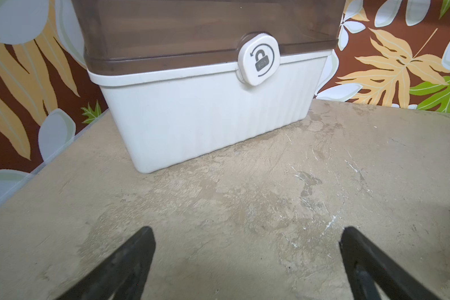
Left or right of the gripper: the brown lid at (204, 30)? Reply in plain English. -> Relative to the gripper, the brown lid at (204, 30) is on the left.
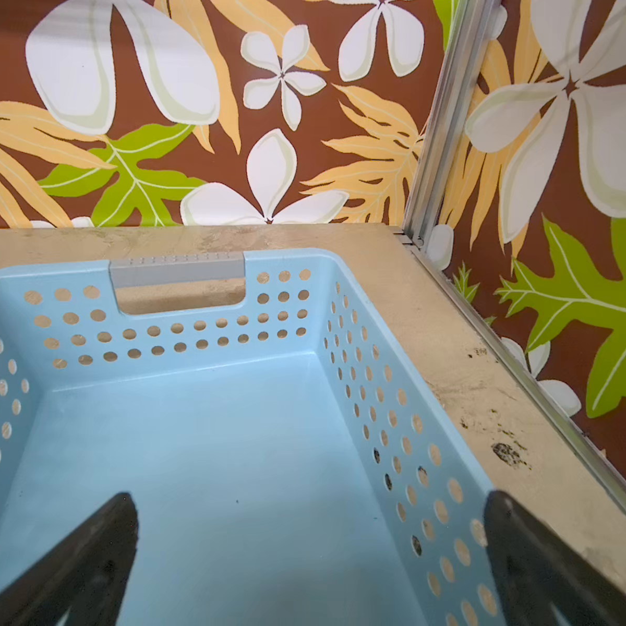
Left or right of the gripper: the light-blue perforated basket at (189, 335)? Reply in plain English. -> Relative to the gripper, the light-blue perforated basket at (189, 335) is on the left.
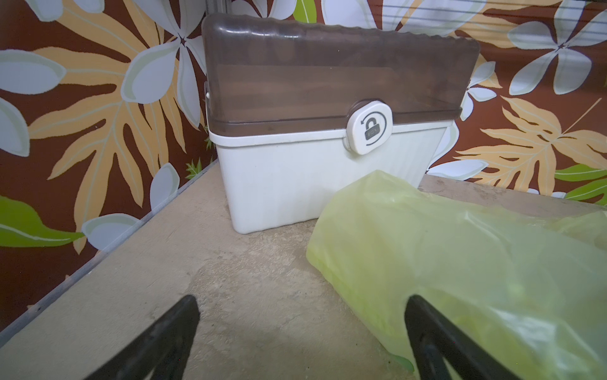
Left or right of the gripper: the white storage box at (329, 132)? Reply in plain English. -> Relative to the gripper, the white storage box at (329, 132) is on the right.
